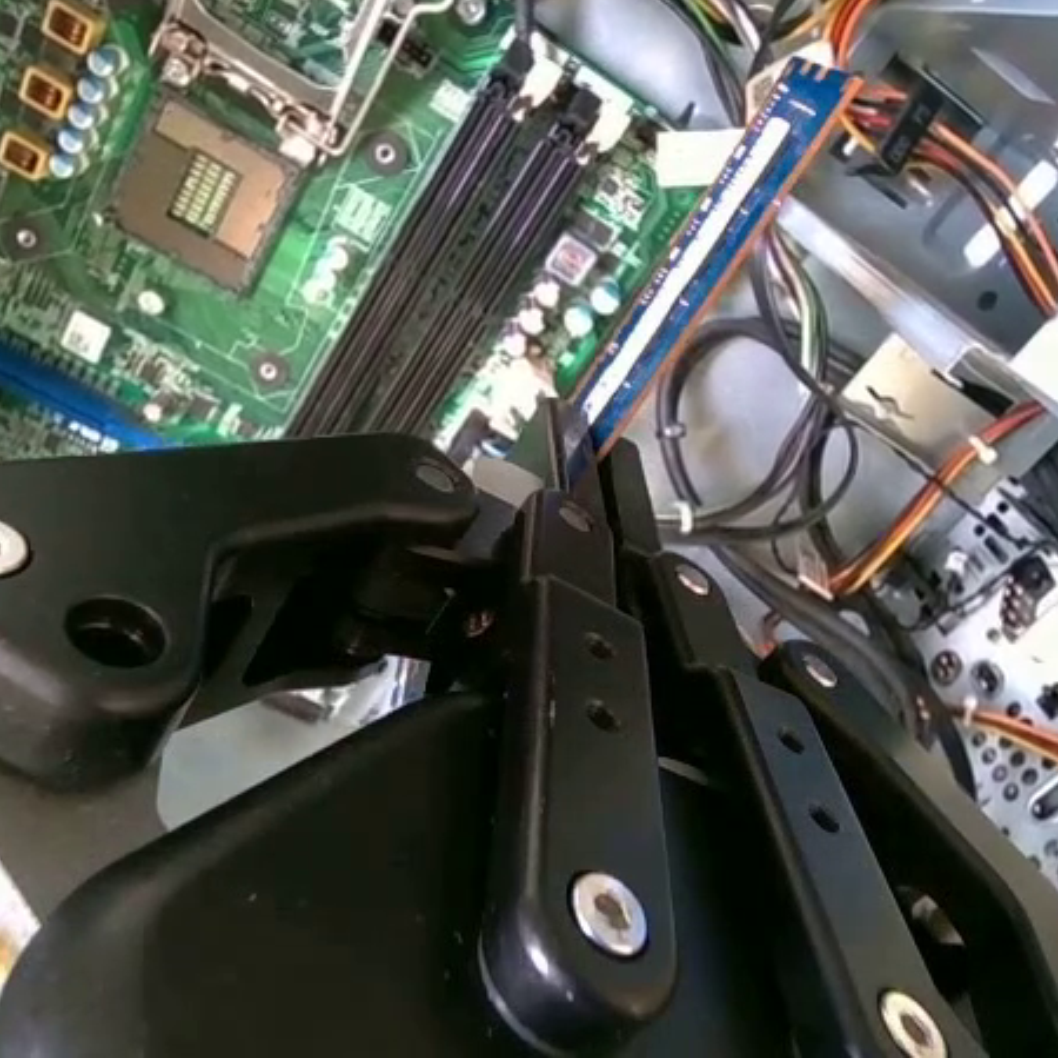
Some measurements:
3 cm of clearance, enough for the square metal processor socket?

No

